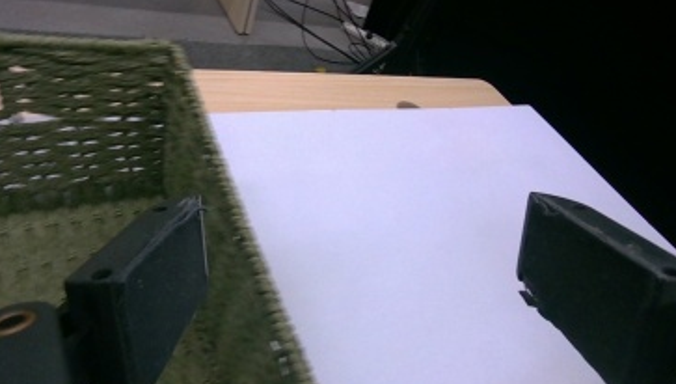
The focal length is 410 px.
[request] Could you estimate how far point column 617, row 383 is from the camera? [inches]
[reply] 2.7 inches
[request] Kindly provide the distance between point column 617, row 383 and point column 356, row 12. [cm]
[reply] 246.9 centimeters
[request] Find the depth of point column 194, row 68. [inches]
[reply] 60.1 inches
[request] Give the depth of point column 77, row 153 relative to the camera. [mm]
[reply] 264 millimeters
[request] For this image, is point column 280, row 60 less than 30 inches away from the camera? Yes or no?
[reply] No
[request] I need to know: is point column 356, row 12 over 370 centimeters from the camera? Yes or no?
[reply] No
